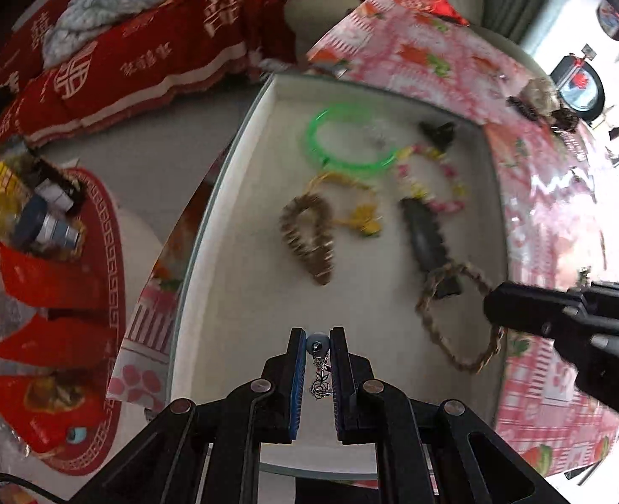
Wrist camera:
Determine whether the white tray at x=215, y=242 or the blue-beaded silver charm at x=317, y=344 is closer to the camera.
blue-beaded silver charm
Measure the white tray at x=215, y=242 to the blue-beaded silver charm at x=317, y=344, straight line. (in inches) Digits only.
3.8
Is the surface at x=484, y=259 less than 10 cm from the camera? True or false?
false
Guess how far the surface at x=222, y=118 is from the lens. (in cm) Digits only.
88.0
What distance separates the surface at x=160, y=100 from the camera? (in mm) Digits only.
810
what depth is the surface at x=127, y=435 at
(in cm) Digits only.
31.8
